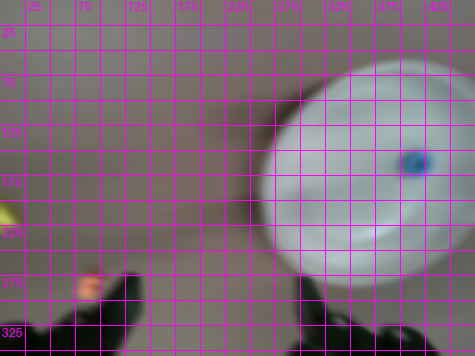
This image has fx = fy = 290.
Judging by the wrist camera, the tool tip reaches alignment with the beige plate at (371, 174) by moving up.
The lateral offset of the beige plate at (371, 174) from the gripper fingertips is 13.1 centimetres right.
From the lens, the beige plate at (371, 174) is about 25.8 centimetres away.
